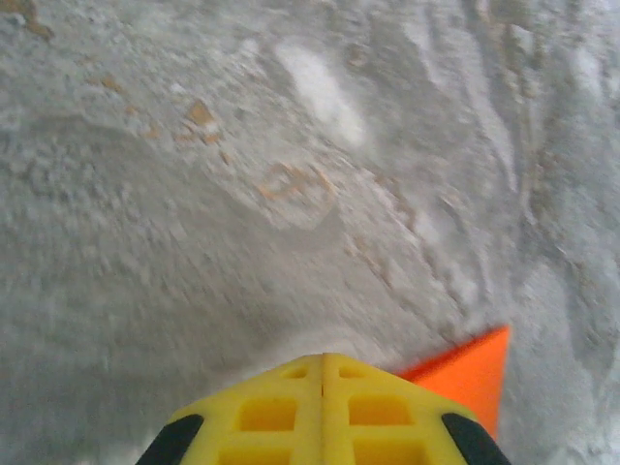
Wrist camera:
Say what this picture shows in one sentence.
A yellow gripper is held over a mottled grey surface, with part of a bright orange object showing behind it.
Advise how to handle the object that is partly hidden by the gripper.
Move the gripper aside to see the whole orange object before trying to grasp it.
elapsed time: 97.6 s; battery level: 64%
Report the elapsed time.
97.6 s
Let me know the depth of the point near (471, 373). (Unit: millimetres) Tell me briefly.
Close to 157mm.
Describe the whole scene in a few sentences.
The view looks onto a grey, stone-like surface with pale streaks and brownish patches. Yellow gripper fingers with rectangular recesses meet at the bottom edge, and a flat-looking orange object with a pointed corner sticks out from behind them on the right. The image is somewhat blurry.
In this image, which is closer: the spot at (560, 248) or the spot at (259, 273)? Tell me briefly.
It's the spot at (259, 273).
